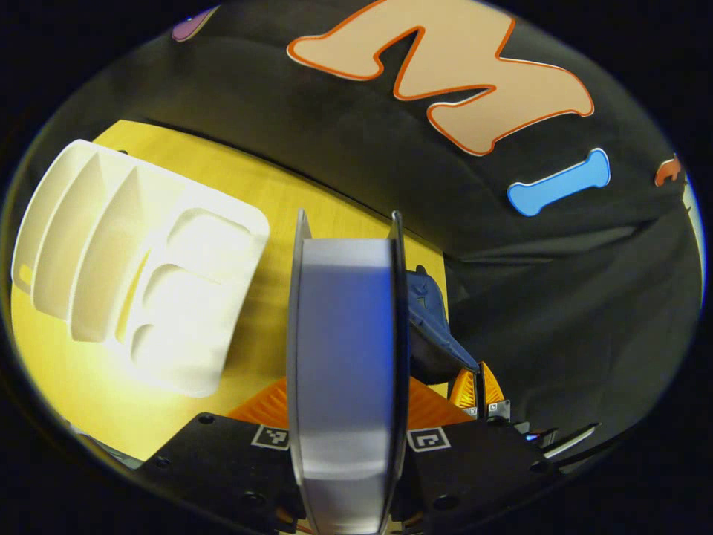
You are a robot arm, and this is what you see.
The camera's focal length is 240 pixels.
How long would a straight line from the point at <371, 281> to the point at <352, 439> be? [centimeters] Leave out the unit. 7.2
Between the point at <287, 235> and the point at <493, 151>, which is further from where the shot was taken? point at <287, 235>
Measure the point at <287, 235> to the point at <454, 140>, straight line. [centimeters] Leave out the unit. 39.3
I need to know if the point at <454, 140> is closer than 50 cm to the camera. yes
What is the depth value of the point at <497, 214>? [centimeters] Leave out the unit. 48.1
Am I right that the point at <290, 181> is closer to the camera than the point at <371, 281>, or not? no
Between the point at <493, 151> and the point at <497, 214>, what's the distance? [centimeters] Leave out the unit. 22.3
